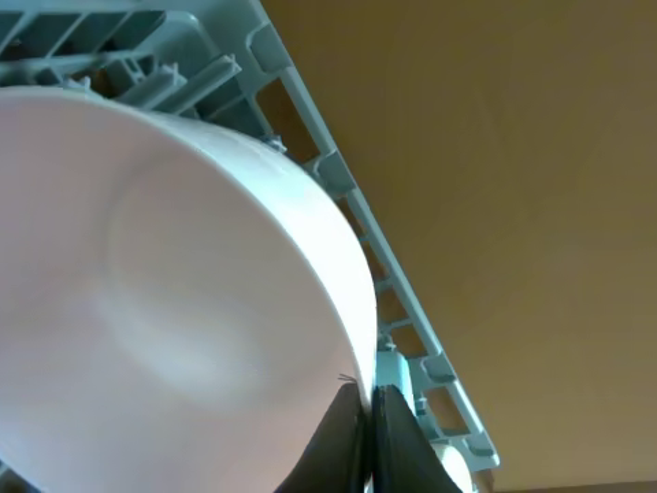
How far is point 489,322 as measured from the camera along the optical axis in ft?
1.625

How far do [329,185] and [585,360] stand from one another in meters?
0.378

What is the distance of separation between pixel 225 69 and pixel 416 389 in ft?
0.982

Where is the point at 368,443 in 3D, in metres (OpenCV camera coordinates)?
(0.007, 0.034, 0.077)

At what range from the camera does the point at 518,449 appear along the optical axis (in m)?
0.577

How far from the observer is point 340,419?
0.245ft

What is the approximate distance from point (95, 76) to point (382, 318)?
0.268 meters

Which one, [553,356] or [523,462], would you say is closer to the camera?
[553,356]

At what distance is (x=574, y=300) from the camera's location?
1.497 feet

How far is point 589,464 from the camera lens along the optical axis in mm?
557

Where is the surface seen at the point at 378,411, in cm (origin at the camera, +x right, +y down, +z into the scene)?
(0.9, 2.9, 7.8)

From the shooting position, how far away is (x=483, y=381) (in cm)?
53.7

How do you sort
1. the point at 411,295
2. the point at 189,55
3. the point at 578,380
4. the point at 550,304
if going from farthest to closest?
the point at 578,380 → the point at 550,304 → the point at 411,295 → the point at 189,55

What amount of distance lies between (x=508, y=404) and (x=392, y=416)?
54.8 centimetres

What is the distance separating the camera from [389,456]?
2.45 inches

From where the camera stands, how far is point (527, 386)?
526 millimetres

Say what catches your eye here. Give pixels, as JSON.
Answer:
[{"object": "pale pink bowl", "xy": [137, 301]}]

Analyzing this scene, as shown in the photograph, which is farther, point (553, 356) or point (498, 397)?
point (498, 397)
